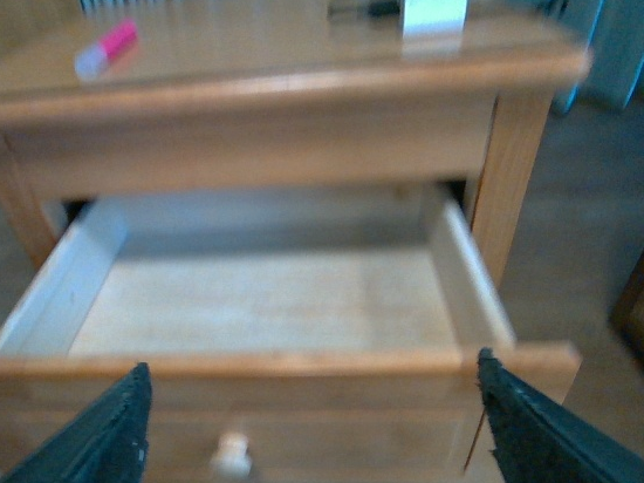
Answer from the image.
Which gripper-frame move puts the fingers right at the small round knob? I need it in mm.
Left 31 millimeters, down 169 millimeters, forward 113 millimeters
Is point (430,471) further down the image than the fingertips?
Yes
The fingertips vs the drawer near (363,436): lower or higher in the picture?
Higher
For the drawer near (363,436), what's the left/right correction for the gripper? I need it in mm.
Right 47 millimeters
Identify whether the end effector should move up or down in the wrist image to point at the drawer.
Down
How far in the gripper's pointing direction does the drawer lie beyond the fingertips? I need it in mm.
113 millimeters
